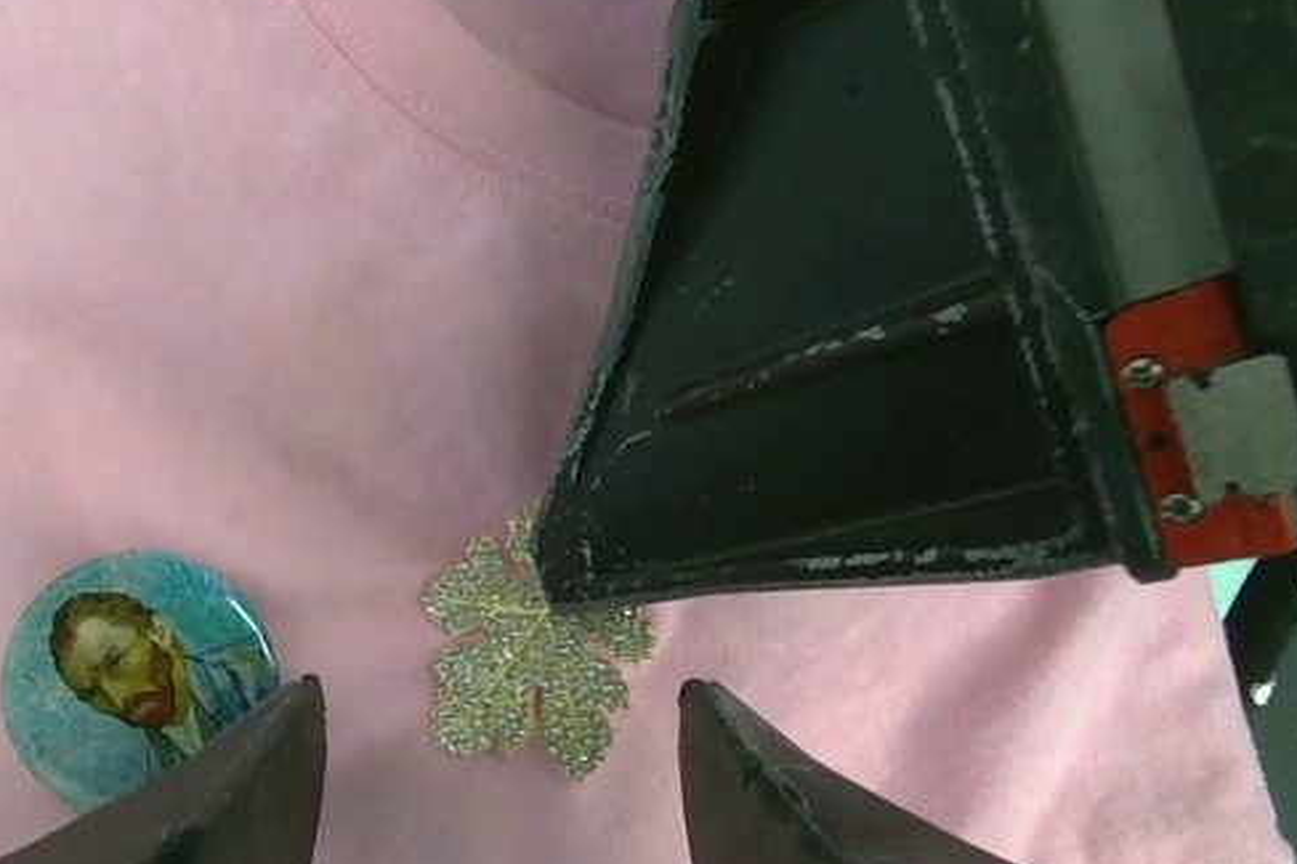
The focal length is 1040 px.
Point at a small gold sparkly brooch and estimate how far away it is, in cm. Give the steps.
Pixel: (540, 679)
Opposite edges: (438, 575), (607, 751)
Apparent span = √((607 − 438)² + (751 − 575)²) = 244 px
Physical span ≈ 3.9 cm
Distance = focal length × physical span / apparent span = 1040 × 3.9 / 244 = 16.6 cm
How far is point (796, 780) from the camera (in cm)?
10.7
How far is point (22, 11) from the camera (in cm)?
17.0
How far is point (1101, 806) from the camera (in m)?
0.162
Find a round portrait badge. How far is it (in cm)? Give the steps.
Pixel: (139, 652)
Opposite edges: (8, 733), (244, 600)
Apparent span = √((244 − 8)² + (733 − 600)²) = 271 px
Physical span ≈ 4.2 cm
Distance = focal length × physical span / apparent span = 1040 × 4.2 / 271 = 16.1 cm
